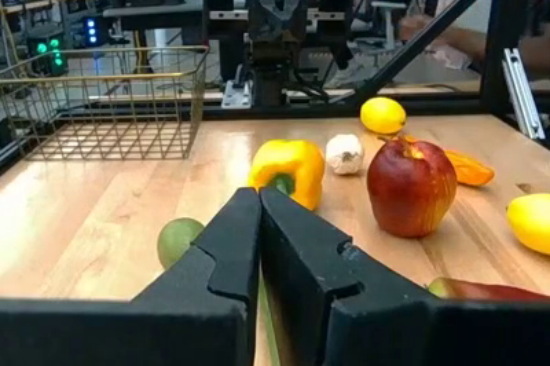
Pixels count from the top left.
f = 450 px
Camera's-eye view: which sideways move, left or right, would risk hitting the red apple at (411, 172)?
right
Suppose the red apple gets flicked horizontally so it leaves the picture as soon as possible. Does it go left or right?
right
